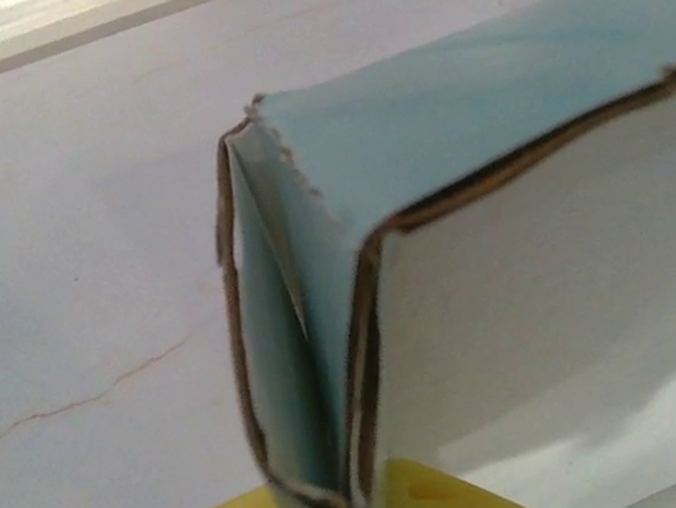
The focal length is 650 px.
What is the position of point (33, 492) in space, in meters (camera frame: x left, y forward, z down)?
(0.095, 0.204, 0.074)

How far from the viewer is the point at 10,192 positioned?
32.9cm

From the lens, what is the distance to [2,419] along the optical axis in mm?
228

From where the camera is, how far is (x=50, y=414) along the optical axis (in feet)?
0.734

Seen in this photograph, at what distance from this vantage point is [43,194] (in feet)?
1.051

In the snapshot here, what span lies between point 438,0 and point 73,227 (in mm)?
222

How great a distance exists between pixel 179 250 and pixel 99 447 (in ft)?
0.279

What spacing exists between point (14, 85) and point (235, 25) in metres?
0.148

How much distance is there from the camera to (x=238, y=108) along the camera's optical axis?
1.079 feet

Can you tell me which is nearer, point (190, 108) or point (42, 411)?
point (42, 411)

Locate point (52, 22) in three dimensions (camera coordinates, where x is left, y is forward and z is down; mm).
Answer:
(196, 450, -159)

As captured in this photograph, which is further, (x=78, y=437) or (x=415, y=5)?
(x=415, y=5)

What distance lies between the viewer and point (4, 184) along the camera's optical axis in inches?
13.23

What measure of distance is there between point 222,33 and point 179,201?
5.92 inches

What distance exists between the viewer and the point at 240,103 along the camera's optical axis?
33.1 centimetres

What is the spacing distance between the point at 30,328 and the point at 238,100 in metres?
0.150

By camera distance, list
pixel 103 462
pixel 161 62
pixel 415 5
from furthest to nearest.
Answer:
1. pixel 161 62
2. pixel 415 5
3. pixel 103 462

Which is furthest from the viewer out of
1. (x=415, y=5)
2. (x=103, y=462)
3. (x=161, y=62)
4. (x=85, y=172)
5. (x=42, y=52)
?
(x=42, y=52)

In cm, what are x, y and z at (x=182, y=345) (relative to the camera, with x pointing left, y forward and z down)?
(5.4, 23.0, 3.2)

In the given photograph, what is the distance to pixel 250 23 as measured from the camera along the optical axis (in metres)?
0.391

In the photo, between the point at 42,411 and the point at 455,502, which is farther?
the point at 42,411

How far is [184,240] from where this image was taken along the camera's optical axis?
0.879ft

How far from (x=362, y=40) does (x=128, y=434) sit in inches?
9.09
